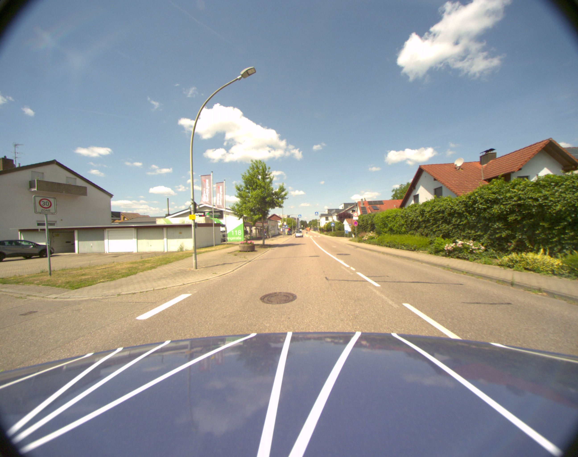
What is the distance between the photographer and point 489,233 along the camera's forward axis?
8.36m

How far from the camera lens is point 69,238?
65.8 feet

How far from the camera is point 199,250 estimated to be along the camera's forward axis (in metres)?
17.5

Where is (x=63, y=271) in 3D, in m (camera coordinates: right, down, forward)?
(-11.72, 2.08, 10.51)

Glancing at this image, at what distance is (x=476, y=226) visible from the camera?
8.85m

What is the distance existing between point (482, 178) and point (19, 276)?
30.9 metres

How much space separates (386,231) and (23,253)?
28.7 m

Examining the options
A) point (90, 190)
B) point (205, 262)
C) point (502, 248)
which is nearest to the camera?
point (502, 248)

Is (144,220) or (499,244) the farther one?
(144,220)

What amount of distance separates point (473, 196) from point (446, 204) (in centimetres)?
177

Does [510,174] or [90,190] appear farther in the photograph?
[90,190]

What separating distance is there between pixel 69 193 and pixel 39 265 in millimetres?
16869

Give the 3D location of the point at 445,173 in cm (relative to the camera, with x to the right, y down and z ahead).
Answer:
(1455, -534, 1906)

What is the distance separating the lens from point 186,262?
11080 millimetres

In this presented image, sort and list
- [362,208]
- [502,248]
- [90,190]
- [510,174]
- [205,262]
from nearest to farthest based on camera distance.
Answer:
[502,248], [205,262], [510,174], [90,190], [362,208]

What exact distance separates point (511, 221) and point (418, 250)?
5.18 m

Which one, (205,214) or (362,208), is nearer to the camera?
(205,214)

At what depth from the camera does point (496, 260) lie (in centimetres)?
801

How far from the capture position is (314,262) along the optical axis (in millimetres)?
10114

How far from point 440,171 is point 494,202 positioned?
1434 centimetres

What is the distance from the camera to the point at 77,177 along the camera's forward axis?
84.9 feet

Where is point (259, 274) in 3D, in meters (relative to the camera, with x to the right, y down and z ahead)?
(-1.23, 1.73, 8.10)

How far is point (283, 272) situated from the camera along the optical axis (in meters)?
8.12
